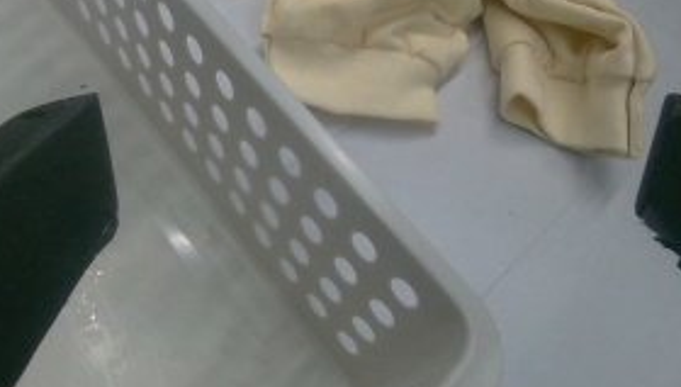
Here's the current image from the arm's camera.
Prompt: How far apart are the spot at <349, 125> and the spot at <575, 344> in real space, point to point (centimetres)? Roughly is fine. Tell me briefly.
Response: Between the spot at <349, 125> and the spot at <575, 344>, the distance is 13 centimetres.

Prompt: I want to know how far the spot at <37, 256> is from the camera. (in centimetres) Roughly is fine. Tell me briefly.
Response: Along the camera's viewing axis, the spot at <37, 256> is 7 centimetres out.

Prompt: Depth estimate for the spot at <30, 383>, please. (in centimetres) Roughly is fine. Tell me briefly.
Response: The depth of the spot at <30, 383> is 17 centimetres.

